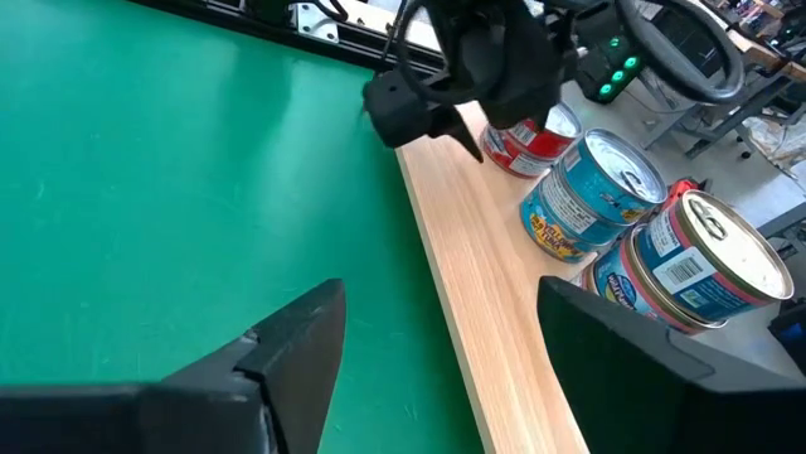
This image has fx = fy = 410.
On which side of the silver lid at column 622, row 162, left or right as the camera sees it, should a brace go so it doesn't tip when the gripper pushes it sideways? right
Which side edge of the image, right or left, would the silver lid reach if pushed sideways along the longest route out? left
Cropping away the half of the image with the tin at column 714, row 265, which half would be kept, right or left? left
